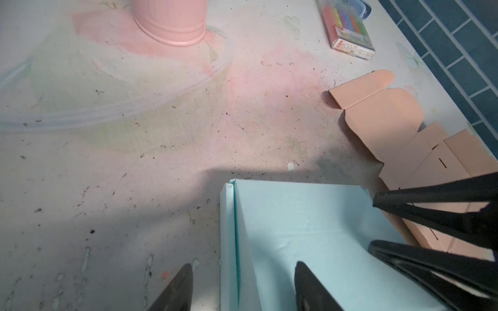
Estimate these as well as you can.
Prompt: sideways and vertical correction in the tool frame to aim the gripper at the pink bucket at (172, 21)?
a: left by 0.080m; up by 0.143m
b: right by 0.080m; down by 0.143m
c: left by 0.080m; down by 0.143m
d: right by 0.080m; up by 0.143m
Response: a

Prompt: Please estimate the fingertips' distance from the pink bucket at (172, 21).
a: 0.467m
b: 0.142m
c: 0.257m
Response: c

